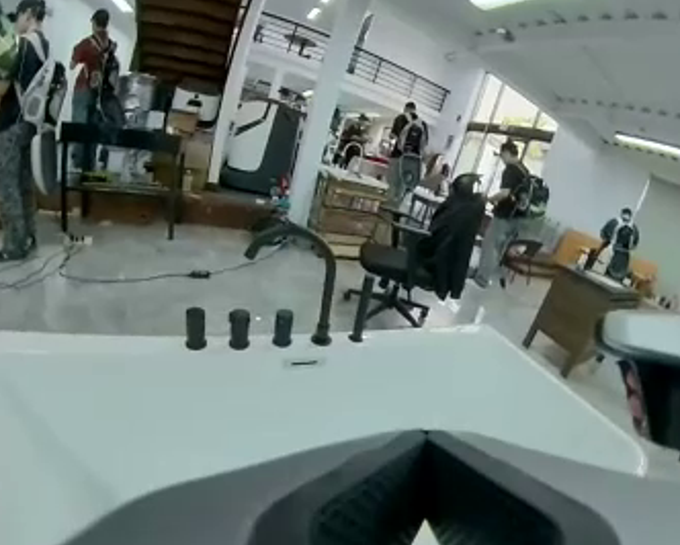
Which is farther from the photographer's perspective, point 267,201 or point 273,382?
point 267,201

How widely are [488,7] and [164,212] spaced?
3.065 metres

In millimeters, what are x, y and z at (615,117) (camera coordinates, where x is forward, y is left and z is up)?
(2696, -3354, 2069)

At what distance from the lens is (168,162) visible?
8.581 feet

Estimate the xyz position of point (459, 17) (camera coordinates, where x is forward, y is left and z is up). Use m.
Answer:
(2.500, -1.067, 2.656)

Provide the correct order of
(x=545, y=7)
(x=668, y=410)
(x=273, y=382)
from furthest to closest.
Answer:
(x=545, y=7) > (x=273, y=382) > (x=668, y=410)

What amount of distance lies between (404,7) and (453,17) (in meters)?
0.574

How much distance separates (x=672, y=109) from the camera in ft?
6.231

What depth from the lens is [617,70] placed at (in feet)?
6.475

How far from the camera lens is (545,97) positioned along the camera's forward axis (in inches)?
128.54

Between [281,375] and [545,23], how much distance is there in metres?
3.366

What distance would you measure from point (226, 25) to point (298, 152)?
175.4 cm

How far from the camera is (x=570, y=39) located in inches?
68.94

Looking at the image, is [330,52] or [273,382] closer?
[273,382]

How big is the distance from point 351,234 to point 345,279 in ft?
2.364

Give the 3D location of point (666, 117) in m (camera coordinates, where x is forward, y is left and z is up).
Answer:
(2.094, -3.613, 1.905)

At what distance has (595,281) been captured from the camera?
1503 millimetres

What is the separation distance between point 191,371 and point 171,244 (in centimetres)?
200.0

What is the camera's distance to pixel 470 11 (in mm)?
2316

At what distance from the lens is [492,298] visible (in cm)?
284.0

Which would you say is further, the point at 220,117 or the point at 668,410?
the point at 220,117

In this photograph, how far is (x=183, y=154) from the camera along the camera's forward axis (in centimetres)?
258.9

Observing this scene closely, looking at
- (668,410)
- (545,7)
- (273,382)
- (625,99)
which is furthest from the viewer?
(625,99)
